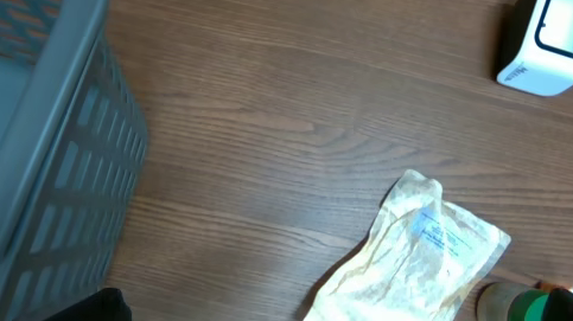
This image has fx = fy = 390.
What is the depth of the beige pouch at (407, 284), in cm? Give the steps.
Actual size: about 12.1 cm
Opposite edges: (360, 251), (453, 317)
Size in pixels = sqrt((453 - 360)^2 + (317 - 251)^2) = 114 px
Depth = focal length * actual size / size in pixels = 390 * 12.1 / 114 = 41.4 cm
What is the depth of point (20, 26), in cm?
30.8
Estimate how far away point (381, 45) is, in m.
0.48
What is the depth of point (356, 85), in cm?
47.1
